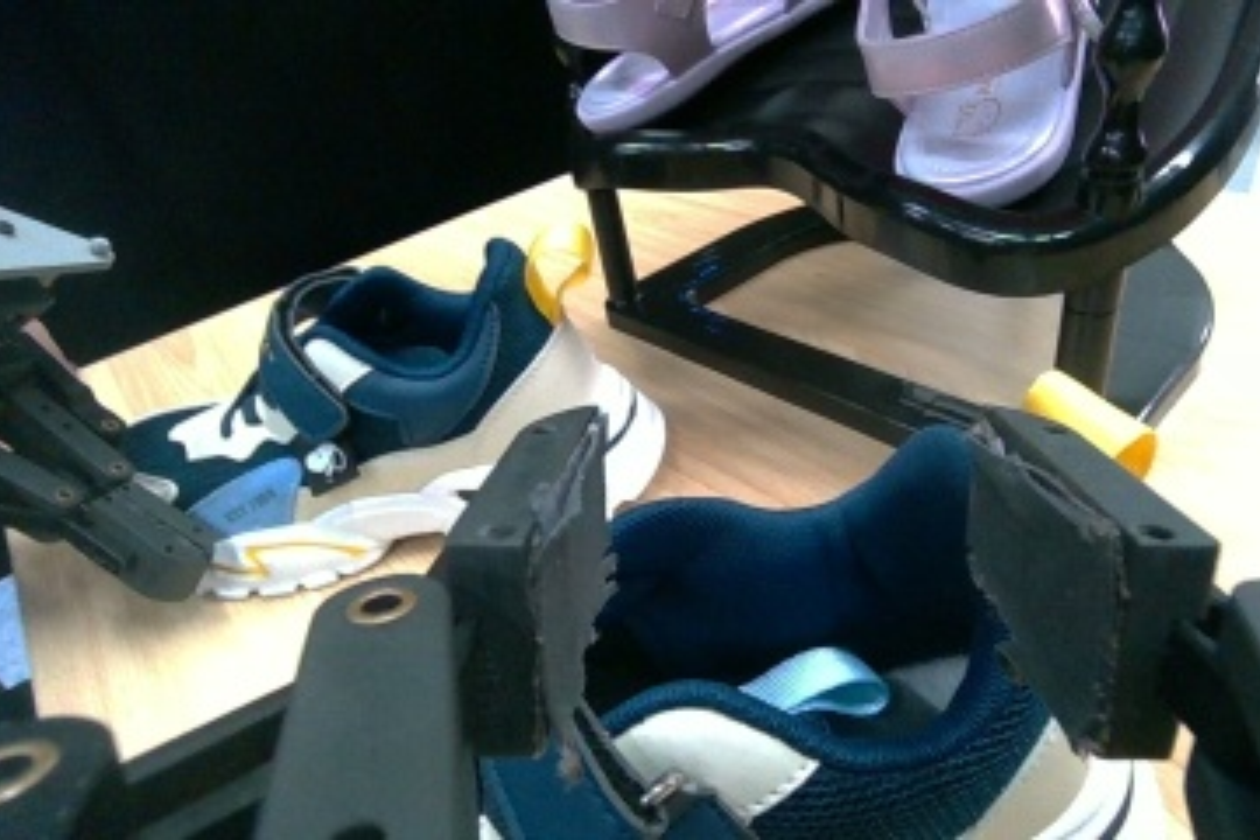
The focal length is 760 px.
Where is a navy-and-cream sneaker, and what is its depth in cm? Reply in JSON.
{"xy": [323, 463], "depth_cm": 26.8}
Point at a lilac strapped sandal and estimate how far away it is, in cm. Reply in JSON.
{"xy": [978, 78], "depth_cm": 20.4}
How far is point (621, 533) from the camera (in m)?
0.151
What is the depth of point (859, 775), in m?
0.119
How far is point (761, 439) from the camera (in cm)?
32.4
